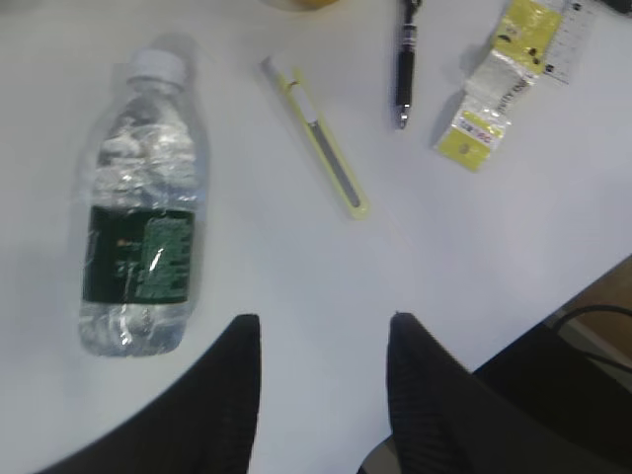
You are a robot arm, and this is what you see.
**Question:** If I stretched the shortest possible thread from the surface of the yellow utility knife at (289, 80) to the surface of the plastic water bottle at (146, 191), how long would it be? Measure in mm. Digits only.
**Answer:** 55

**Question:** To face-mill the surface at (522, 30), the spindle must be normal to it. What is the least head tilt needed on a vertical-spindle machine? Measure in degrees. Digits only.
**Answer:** 6

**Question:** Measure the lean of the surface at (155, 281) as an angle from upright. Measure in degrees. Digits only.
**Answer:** 62

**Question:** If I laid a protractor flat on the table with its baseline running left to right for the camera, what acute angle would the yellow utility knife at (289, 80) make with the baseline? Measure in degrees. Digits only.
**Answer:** 59

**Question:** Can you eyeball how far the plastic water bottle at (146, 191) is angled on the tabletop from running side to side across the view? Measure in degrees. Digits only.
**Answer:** 87

